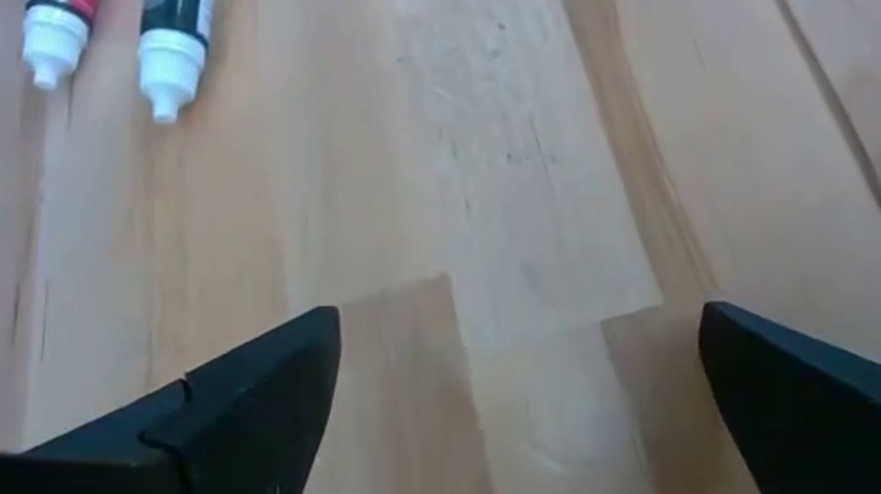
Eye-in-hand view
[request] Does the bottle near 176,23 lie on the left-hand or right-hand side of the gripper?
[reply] left
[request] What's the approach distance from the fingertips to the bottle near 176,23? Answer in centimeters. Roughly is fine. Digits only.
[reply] 8
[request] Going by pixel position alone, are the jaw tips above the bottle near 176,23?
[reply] no
